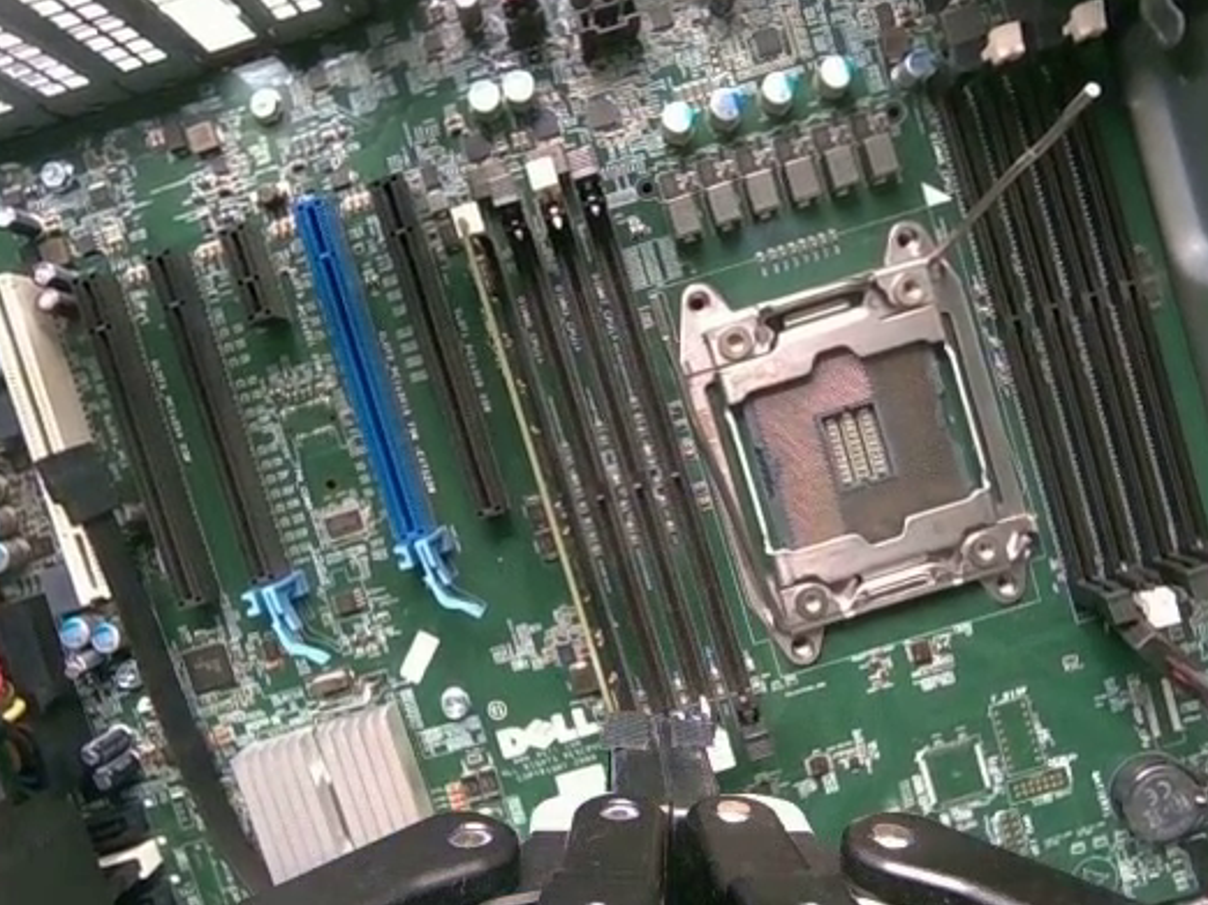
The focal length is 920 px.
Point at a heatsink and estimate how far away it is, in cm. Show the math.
Location: (332, 778)
Opposite edges: (251, 817), (414, 758)
Apparent span = √((414 − 251)² + (817 − 758)²) = 173 px
Physical span ≈ 4.5 cm
Distance = focal length × physical span / apparent span = 920 × 4.5 / 173 = 23.9 cm
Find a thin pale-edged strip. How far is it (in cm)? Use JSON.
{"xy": [540, 466], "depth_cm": 22.0}
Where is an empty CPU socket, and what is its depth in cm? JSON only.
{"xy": [852, 443], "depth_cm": 23.4}
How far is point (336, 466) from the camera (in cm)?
24.0
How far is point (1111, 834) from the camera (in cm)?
24.1
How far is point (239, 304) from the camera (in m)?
0.239
